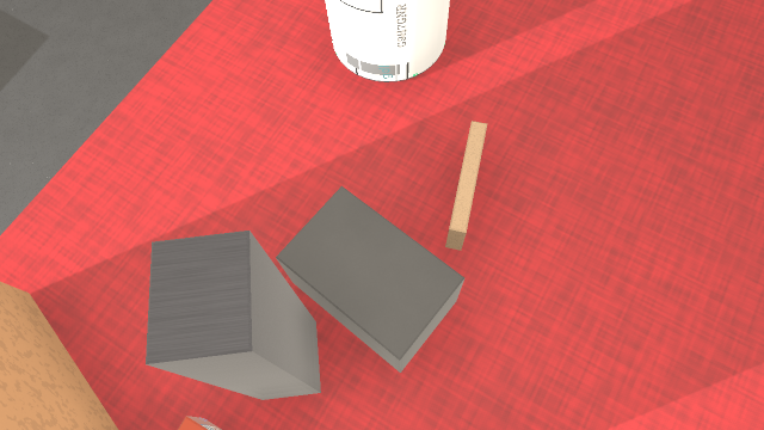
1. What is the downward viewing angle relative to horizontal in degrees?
67
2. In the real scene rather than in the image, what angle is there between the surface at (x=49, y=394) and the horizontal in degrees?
90
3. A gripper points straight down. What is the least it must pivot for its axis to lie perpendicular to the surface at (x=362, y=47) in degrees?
90
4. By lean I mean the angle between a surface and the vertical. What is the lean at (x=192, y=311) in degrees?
90
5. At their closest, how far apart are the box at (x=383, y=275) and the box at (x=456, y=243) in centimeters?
2.1
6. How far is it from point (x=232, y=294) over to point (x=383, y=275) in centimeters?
10.4
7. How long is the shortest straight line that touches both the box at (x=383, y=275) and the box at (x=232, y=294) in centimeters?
0.8
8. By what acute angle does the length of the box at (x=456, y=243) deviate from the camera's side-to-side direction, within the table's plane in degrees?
76
